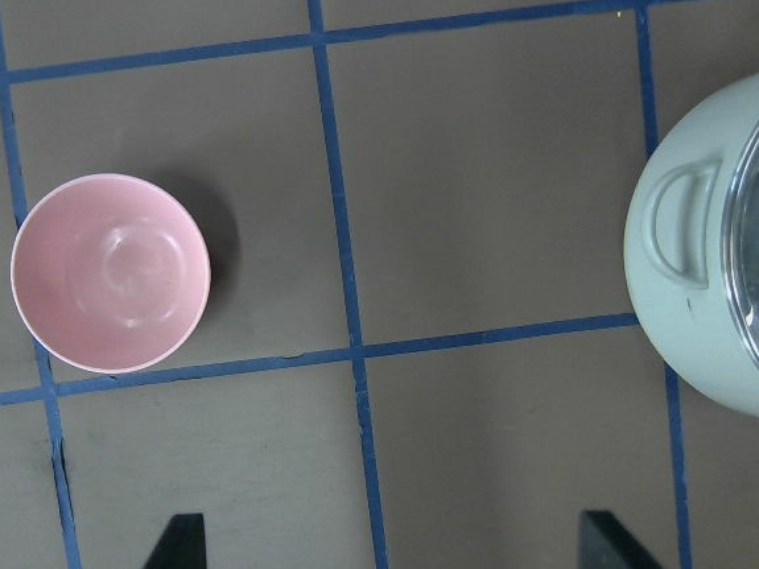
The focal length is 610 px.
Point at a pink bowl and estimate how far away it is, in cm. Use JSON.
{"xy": [108, 258], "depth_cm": 45.9}
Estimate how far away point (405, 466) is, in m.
0.48
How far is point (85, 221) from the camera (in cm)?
44.1
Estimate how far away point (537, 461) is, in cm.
47.7
